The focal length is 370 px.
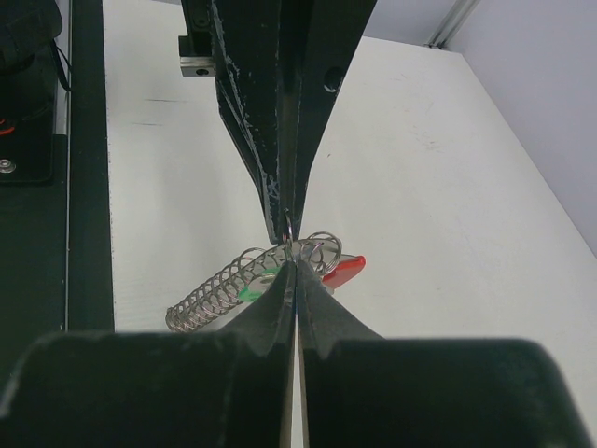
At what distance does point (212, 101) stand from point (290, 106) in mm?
376

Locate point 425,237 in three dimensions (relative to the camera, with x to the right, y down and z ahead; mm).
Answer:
(168, 11, 484)

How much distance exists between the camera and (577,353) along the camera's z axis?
18.60 inches

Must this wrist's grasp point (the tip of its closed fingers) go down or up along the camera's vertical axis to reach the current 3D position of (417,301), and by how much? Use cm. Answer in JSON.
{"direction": "down", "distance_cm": 6.8}

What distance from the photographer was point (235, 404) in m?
0.04

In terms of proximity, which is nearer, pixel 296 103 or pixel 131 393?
pixel 131 393

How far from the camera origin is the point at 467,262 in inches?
19.12

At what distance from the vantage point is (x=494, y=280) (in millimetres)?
486

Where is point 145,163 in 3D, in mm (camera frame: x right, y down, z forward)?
(-168, -71, 397)

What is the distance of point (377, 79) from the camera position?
2.075ft

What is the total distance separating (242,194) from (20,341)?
0.24 meters

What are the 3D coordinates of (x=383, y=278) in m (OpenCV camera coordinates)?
(0.099, 0.058, 0.428)

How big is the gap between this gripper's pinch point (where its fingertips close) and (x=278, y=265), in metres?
0.03

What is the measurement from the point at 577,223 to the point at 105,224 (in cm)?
70.2

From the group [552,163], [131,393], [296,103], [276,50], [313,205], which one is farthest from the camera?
[552,163]

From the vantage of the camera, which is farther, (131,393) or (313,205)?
(313,205)

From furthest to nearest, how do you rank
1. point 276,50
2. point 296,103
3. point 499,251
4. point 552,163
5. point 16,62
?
point 552,163
point 499,251
point 16,62
point 296,103
point 276,50

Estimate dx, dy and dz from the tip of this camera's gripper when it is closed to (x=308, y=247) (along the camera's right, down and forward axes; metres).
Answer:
(0.006, -0.008, 0.029)

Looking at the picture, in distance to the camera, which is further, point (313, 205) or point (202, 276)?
point (313, 205)

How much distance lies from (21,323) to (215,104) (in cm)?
32.3

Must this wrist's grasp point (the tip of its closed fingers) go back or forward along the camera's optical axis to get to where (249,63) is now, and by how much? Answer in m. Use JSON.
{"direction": "back", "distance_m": 0.033}

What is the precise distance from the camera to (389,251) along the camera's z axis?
0.45 meters

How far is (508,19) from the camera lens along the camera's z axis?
686 millimetres

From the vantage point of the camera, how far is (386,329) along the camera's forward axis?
39.6cm

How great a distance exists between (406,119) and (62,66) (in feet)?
1.59

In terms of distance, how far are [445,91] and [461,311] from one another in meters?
0.45

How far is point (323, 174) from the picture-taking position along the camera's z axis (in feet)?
1.57
